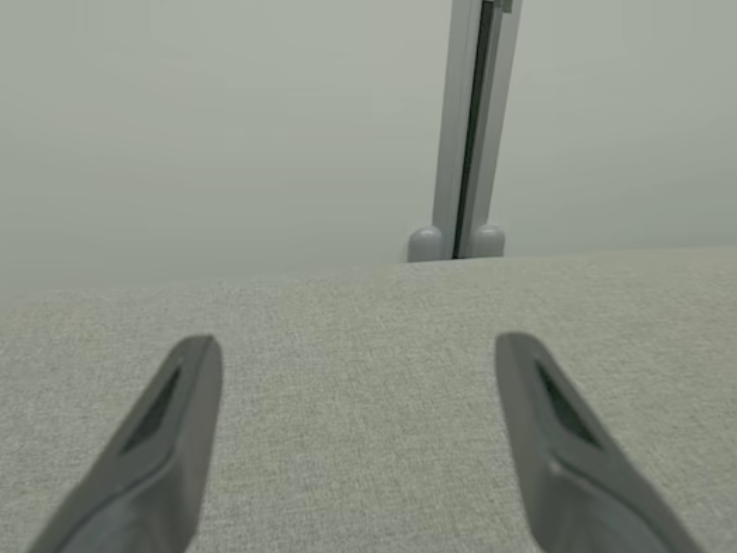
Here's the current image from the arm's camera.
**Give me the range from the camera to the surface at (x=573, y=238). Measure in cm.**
83

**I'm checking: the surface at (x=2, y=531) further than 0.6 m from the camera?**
No

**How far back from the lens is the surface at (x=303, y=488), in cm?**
27

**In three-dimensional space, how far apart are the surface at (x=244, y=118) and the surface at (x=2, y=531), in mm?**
522

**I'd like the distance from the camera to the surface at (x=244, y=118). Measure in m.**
0.70

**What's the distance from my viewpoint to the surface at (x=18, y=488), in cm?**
27

